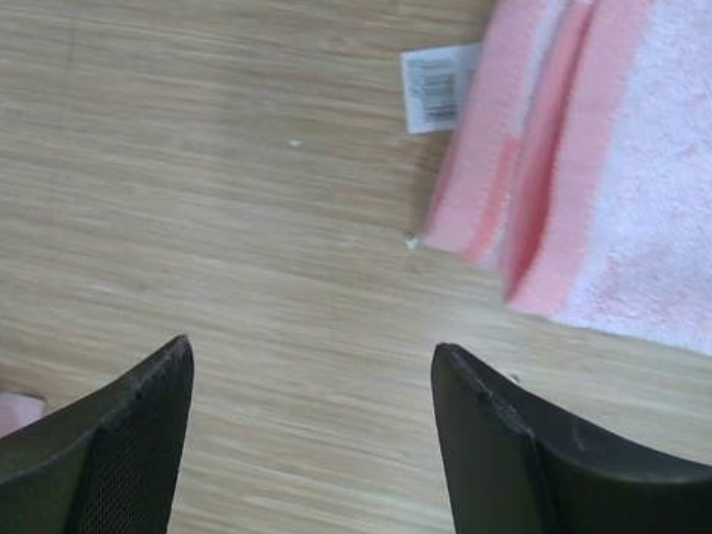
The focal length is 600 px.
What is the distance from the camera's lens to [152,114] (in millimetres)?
252

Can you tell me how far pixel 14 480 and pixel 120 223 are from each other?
0.220 meters

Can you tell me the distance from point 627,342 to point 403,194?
4.38 inches

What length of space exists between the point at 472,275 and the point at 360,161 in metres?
0.066

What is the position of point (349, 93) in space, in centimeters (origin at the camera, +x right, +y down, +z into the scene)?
(-0.3, -6.9, 23.9)

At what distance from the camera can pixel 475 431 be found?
108 mm

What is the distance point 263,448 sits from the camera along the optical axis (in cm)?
28.8

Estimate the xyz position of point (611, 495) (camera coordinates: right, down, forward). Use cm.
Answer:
(2.6, 2.3, 6.0)

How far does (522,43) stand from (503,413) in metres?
0.155

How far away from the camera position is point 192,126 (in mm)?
251

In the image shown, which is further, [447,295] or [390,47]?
[447,295]

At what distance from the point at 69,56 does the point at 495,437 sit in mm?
242

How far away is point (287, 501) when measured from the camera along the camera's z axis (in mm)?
294

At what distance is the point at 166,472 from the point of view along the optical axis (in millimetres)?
117

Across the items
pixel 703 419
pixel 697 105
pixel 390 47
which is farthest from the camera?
pixel 703 419

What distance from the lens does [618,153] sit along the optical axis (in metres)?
0.212

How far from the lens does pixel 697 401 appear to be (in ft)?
0.826

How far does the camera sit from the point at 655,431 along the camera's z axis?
0.258 m

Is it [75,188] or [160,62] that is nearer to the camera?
[160,62]

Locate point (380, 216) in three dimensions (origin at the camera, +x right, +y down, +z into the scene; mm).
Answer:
(10, -21, 250)

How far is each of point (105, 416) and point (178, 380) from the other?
0.035 m

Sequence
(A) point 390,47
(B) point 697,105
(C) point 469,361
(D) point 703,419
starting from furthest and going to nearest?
(D) point 703,419
(A) point 390,47
(B) point 697,105
(C) point 469,361
